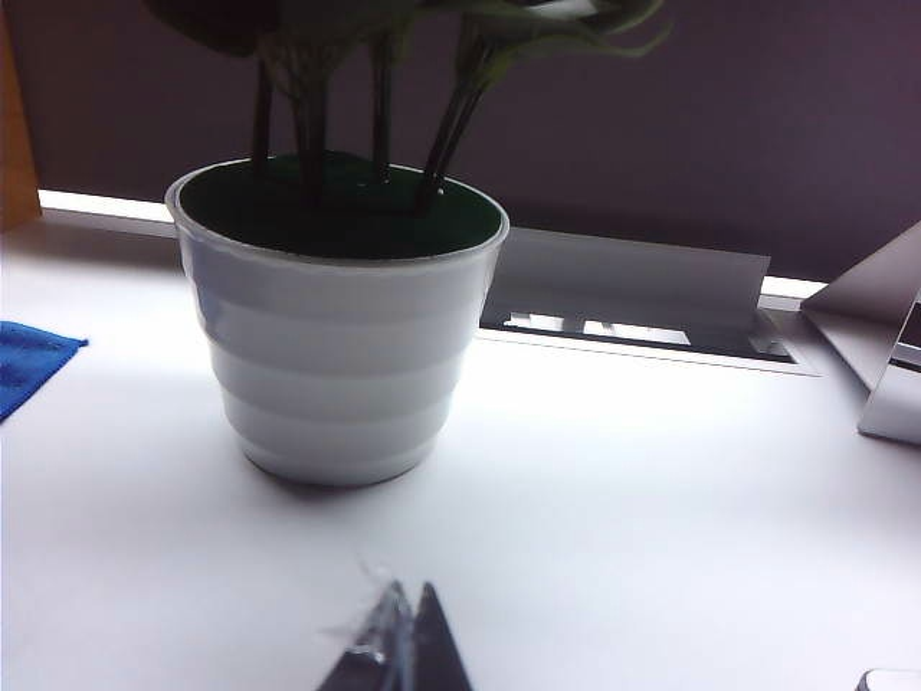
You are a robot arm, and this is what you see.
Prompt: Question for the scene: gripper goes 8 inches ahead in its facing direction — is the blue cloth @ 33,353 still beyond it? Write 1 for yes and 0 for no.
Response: 1

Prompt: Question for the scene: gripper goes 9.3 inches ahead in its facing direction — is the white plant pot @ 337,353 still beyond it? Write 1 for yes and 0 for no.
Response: 0

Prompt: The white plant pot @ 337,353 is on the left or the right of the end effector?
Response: The answer is left.

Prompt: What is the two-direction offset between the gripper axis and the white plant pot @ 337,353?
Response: Shift 5.2 centimetres to the left and 6.2 centimetres down.

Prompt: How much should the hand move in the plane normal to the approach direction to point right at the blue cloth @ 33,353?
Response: The sideways and vertical offset from the gripper's axis to the blue cloth @ 33,353 is 27.2 centimetres to the left and 12.6 centimetres down.

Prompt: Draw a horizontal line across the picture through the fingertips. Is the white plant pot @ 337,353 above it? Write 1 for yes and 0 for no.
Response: 1.

